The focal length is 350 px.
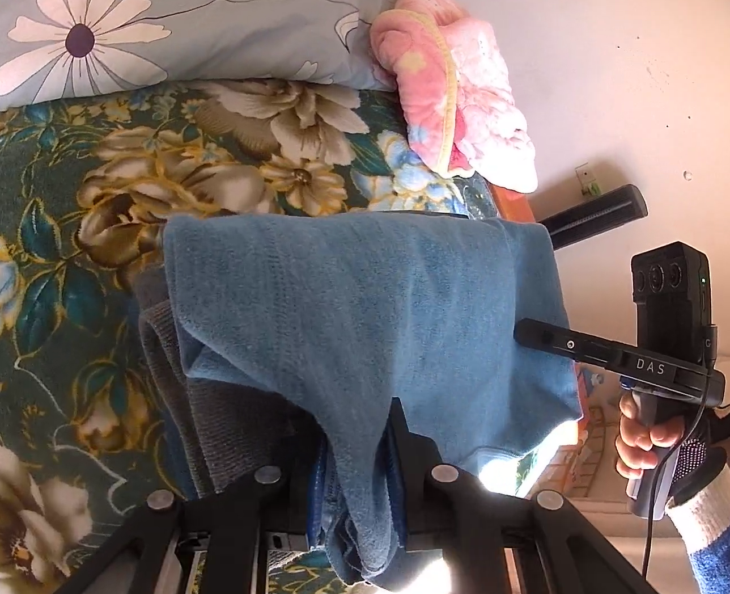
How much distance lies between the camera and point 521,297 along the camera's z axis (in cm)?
21.6

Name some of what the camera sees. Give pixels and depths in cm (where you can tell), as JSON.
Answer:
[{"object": "blue fleece garment", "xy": [352, 303], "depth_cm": 10.5}, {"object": "light blue daisy quilt", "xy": [125, 13]}, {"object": "dark teal floral blanket", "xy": [41, 246]}, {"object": "folded pink blanket", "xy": [453, 100], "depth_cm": 39.4}]

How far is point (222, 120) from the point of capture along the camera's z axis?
11.93 inches

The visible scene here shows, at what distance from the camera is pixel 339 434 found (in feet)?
0.289

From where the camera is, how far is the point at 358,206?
37.8 centimetres

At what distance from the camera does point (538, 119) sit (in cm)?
137.0

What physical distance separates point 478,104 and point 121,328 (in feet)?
1.800

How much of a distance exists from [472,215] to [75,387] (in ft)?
1.752

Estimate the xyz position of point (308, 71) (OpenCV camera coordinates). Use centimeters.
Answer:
(-6.4, -27.3, 35.3)

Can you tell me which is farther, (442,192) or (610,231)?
(610,231)

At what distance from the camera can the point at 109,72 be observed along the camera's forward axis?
19.9 centimetres

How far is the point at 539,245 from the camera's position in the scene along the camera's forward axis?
22.3 centimetres

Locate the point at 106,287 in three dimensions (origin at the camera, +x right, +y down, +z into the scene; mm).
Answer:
(-191, -10, 207)

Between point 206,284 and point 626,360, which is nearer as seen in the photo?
point 206,284

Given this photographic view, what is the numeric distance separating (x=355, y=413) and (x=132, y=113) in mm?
341

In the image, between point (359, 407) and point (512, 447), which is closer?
point (359, 407)

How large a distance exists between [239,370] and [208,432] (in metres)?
0.038

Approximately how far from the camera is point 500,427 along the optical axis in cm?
19.1
